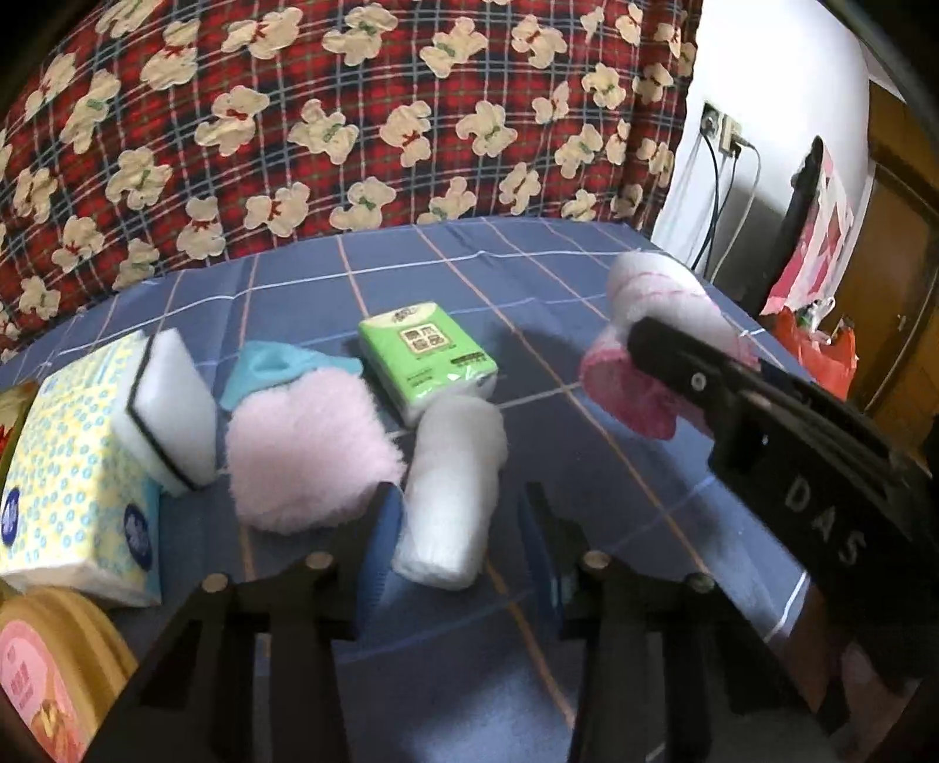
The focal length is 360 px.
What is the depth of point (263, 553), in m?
0.119
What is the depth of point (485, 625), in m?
0.111
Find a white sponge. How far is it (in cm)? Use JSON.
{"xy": [174, 405], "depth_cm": 11.2}
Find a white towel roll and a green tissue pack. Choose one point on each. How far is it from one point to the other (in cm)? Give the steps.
White towel roll: pixel (452, 498), depth ≈ 11.3 cm
Green tissue pack: pixel (425, 357), depth ≈ 17.0 cm
Difference in the image plane ≈ 5.4 cm
Depth difference = 17.0 - 11.3 = 5.7 cm
Straight-line distance = √(difference in the image plane² + depth difference²) = √(5.4² + 5.7²) = 7.9 cm
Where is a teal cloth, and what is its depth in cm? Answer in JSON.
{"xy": [276, 367], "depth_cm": 15.2}
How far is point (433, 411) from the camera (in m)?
0.144
